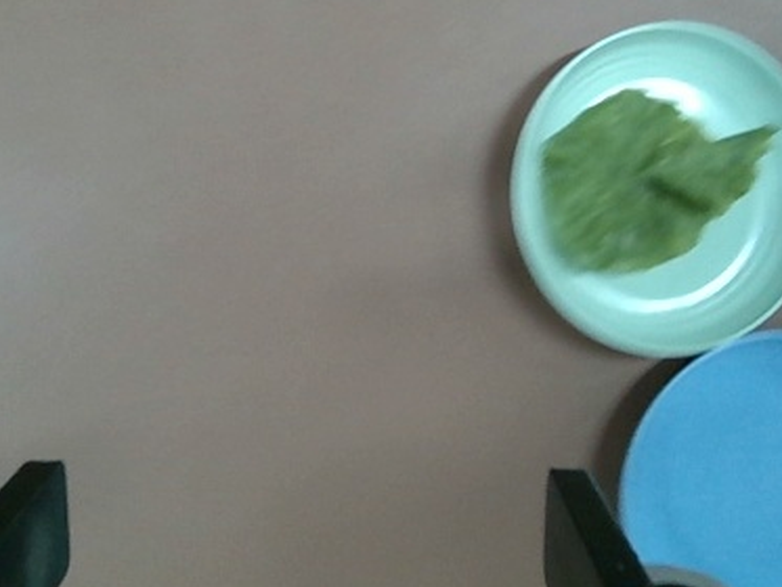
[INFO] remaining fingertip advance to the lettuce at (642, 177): 0.342 m
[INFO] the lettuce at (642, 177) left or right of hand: Right
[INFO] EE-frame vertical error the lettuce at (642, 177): Up 0.046 m
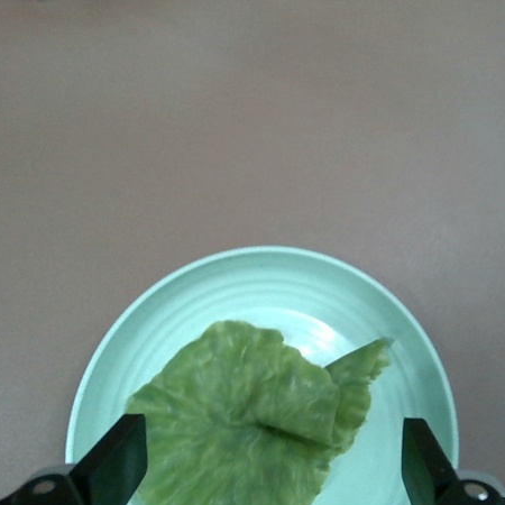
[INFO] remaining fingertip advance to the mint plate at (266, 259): 0.102 m
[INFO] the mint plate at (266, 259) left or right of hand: Left
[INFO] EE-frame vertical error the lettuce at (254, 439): Down 0.032 m
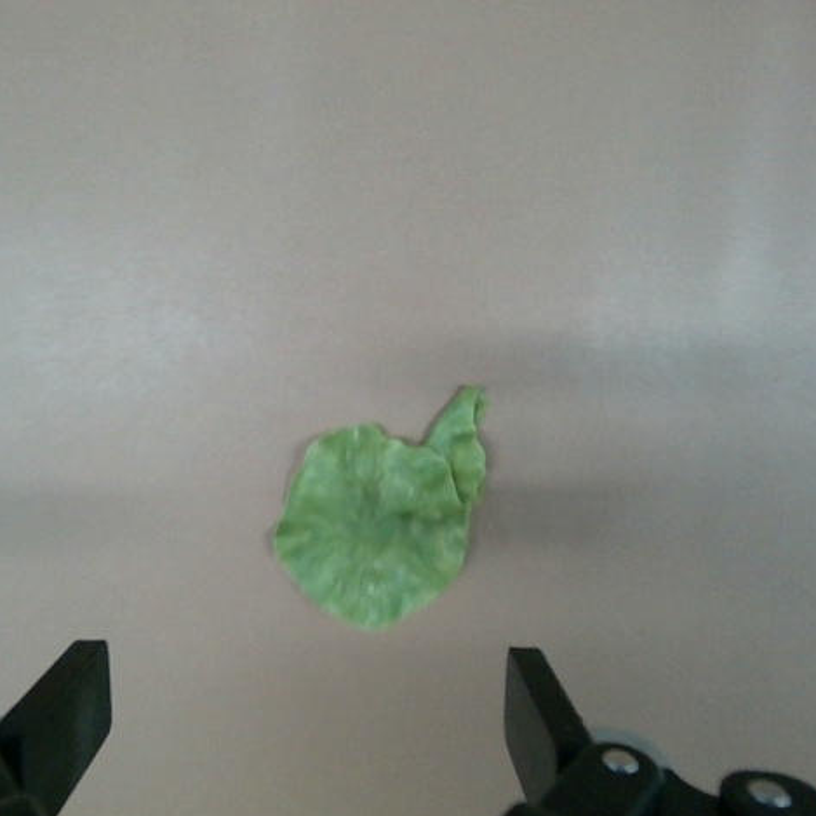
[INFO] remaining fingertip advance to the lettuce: 0.236 m
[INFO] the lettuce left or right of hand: Right
